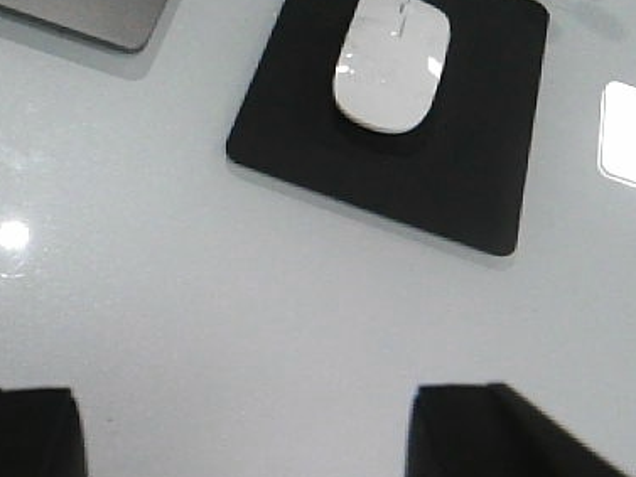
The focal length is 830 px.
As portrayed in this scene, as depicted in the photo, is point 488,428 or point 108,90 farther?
point 108,90

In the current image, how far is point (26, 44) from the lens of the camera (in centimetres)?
44.1

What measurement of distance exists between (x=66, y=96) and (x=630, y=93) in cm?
34.4

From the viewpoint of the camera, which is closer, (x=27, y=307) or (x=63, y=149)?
(x=27, y=307)

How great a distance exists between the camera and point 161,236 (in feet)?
1.32

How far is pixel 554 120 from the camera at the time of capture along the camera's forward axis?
0.51 m

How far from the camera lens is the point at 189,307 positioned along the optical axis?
0.39 metres

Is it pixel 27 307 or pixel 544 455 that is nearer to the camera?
pixel 544 455

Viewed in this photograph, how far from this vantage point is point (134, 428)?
0.35m

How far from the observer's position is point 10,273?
1.221ft

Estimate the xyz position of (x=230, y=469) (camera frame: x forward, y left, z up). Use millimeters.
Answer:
(355, 38, -99)

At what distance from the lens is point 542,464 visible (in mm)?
95

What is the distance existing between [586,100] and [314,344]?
0.824 ft

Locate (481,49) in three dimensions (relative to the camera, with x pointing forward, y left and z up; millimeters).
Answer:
(526, -100, 117)

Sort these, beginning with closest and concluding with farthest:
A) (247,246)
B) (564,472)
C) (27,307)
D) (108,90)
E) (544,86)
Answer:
1. (564,472)
2. (27,307)
3. (247,246)
4. (108,90)
5. (544,86)

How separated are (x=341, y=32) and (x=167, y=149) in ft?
0.46

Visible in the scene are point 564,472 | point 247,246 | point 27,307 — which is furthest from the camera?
point 247,246

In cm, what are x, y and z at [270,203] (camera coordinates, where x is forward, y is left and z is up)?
(43.0, 2.4, 1.8)

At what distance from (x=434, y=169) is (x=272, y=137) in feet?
0.30

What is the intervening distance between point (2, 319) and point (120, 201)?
0.08 metres

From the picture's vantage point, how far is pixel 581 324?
0.44 meters

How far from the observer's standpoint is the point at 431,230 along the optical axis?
44.5 centimetres

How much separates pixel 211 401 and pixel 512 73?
0.932 feet
